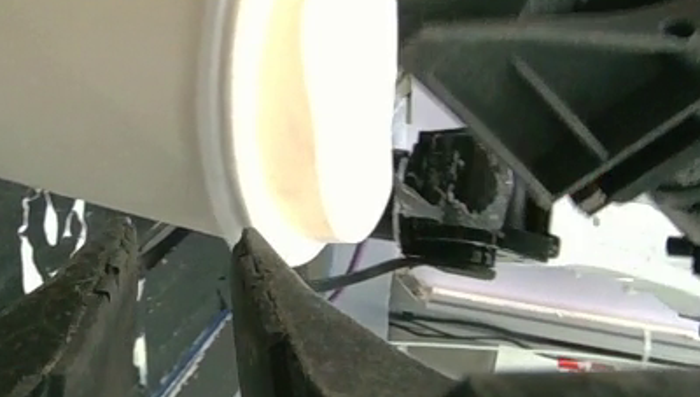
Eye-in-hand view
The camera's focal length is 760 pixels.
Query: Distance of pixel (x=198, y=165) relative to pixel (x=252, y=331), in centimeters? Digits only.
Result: 6.1
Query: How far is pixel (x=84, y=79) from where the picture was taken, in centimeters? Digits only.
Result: 15.3
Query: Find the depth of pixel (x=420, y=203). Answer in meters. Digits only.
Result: 0.488
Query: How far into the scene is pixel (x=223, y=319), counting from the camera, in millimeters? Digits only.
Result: 418
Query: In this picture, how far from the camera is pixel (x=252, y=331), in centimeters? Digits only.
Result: 9.7
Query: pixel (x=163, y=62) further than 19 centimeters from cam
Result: No.
